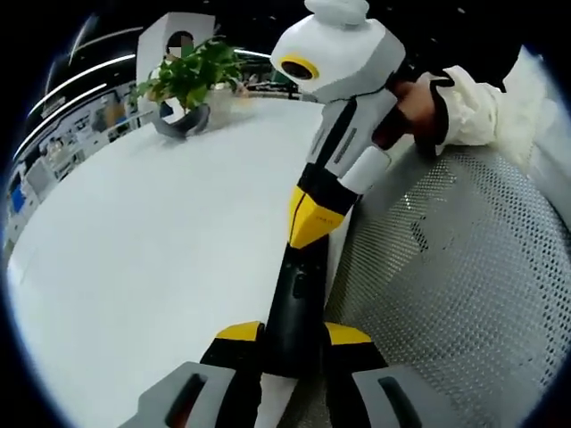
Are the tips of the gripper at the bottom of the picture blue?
No, the tips of that gripper are yellow.

What's the distance between the point at 294,303 and the surface at 268,236?
Around 87 millimetres.

Give the depth of the potted plant at 190,85 relative to the camera.
About 362 millimetres from the camera.

how far is it the surface at 169,360 to the white table at 152,241
~132 millimetres

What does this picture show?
A wide-angle view shows two yellow-tipped grippers, one of them held by a person, at a long black object near the edge of a white table, with a green plant behind and a grey mesh surface to the right.

